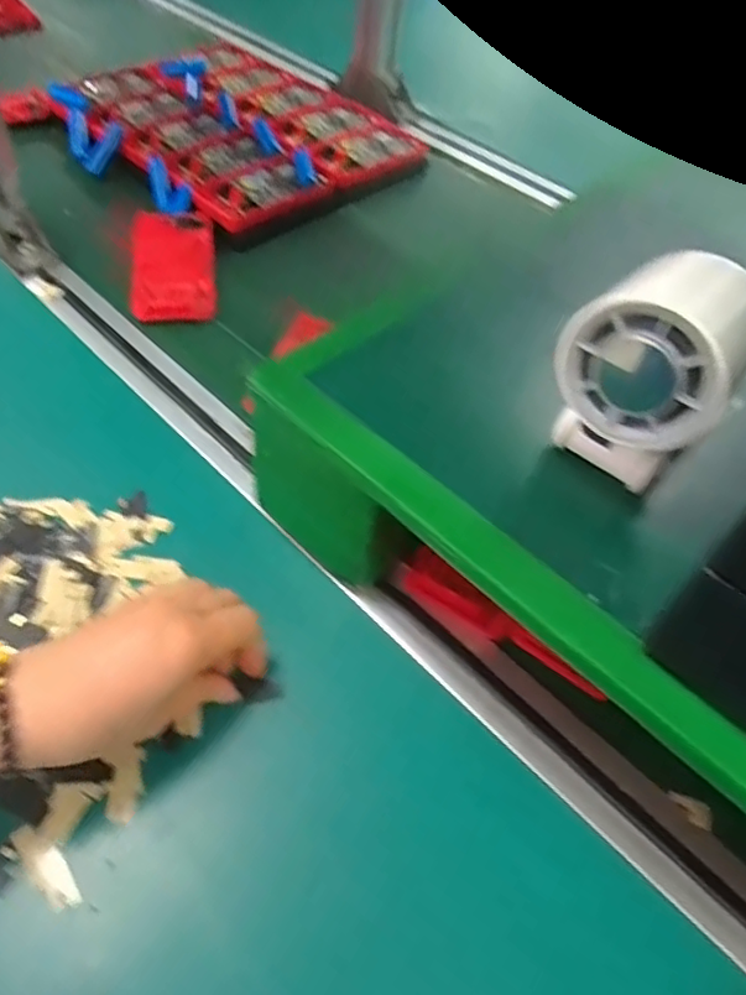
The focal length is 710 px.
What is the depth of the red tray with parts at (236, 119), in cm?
71.8
